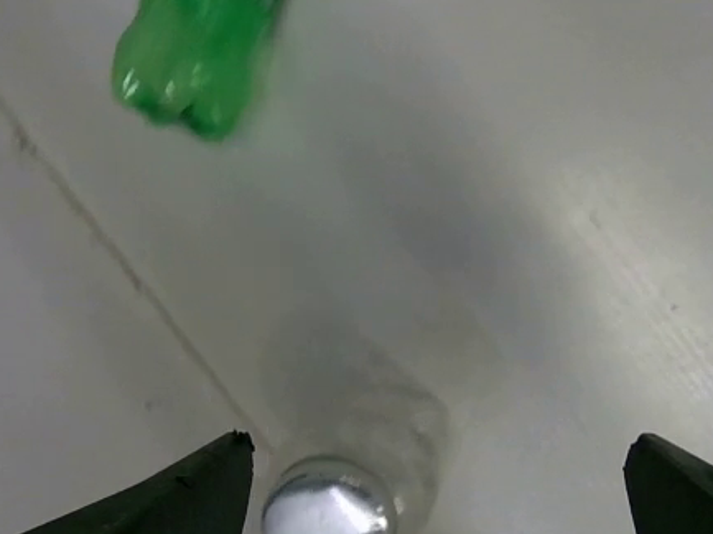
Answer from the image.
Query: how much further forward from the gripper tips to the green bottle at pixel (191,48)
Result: Something like 8.6 inches.
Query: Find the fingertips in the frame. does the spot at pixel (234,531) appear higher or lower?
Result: In the frame, the spot at pixel (234,531) appears lower than the fingertips.
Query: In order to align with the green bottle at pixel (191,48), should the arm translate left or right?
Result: Pretty sure it's left.
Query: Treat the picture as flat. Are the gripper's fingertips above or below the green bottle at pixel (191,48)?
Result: In the picture, the gripper's fingertips are below the green bottle at pixel (191,48).
